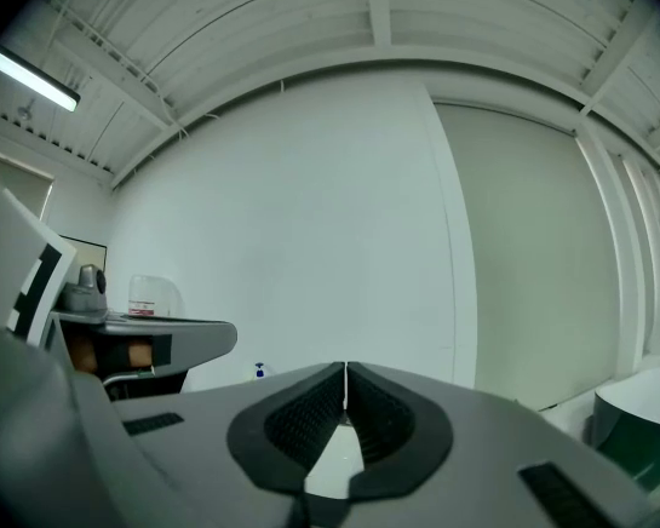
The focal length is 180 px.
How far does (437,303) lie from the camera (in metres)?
0.587

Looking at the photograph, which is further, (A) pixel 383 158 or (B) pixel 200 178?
(B) pixel 200 178

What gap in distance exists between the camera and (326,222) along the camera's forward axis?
2.511 feet

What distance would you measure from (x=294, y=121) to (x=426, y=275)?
1.140 meters

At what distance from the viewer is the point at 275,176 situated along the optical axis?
900 mm

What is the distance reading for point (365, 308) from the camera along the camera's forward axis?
657 millimetres

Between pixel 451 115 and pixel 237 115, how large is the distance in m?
1.585

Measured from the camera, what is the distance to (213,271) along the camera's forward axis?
898 mm

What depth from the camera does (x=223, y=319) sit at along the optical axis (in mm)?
825

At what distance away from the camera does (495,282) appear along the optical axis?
2.093 feet

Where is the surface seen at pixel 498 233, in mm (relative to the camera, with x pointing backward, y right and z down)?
(-670, 804, -155)

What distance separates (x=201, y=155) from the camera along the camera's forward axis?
119.6cm

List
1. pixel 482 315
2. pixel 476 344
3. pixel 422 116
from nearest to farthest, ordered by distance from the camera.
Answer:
pixel 476 344 < pixel 482 315 < pixel 422 116

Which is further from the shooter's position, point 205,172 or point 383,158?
point 205,172

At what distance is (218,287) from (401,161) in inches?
42.31

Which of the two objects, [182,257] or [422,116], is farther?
[182,257]

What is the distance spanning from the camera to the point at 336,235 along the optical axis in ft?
2.433

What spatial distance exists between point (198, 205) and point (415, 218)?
1.298 metres

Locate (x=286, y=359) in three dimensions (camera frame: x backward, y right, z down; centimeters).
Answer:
(-70.2, -18.5, 39.4)

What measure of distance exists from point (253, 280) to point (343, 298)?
1.395 feet

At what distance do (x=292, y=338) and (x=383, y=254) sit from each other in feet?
1.624

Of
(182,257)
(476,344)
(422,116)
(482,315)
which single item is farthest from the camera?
(182,257)

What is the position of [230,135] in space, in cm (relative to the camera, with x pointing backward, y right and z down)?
(-113.2, -75.7, -96.6)
